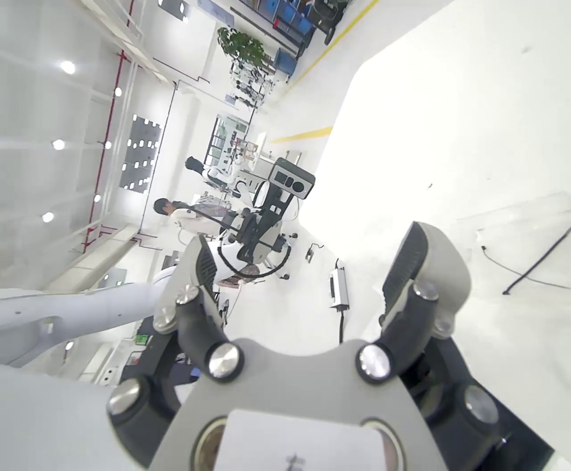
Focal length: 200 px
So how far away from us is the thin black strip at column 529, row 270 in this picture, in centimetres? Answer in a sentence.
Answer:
The distance from the camera to the thin black strip at column 529, row 270 is 21.2 centimetres.
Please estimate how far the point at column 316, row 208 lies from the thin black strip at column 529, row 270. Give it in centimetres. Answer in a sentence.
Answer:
Measured point to point, the point at column 316, row 208 and the thin black strip at column 529, row 270 are 50.2 centimetres apart.
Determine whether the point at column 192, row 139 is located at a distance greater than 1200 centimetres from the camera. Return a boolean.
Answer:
False
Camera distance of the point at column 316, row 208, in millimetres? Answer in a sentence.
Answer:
The camera sees the point at column 316, row 208 at a depth of 665 millimetres.
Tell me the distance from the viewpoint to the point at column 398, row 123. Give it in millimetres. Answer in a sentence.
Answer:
Looking through the camera, the point at column 398, row 123 is about 443 millimetres away.
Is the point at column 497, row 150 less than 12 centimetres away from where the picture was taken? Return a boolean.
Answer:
False
